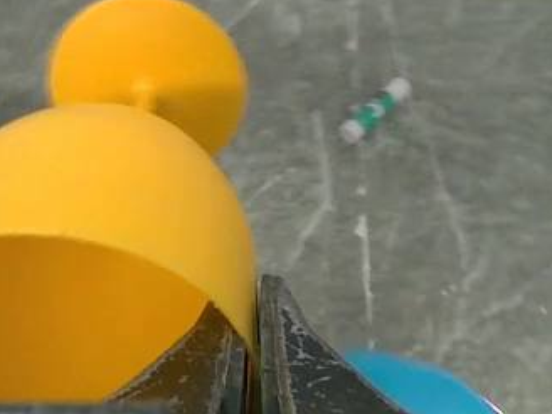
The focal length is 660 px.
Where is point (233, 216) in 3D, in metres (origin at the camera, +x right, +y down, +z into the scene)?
(-0.009, 0.002, 0.139)

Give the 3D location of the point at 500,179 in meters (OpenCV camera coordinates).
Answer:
(0.215, -0.027, 0.635)

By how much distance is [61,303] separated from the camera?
166mm

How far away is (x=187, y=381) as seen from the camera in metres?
0.087

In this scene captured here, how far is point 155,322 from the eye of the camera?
170 mm

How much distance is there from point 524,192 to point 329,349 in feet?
1.912

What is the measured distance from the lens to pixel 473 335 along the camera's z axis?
0.578 meters

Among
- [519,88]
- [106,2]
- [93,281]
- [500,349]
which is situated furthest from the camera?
[519,88]

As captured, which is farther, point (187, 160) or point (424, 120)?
point (424, 120)

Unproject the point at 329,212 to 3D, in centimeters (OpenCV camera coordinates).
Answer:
(4.8, 0.5, 60.0)

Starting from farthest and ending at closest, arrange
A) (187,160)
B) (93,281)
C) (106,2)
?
(106,2)
(93,281)
(187,160)

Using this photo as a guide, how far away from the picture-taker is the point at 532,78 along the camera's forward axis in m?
0.680

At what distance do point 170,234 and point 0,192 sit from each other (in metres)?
0.029

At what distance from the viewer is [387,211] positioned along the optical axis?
60.8 cm

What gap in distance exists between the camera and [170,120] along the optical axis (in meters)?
0.251

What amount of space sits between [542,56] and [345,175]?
26.1 centimetres

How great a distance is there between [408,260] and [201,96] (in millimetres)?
386

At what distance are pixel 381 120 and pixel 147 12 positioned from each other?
429 millimetres

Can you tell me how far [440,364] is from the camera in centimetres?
56.5

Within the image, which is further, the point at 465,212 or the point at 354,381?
the point at 465,212

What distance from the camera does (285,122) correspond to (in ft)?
2.053

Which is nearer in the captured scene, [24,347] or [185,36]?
[24,347]

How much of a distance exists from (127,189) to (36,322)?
0.065 metres
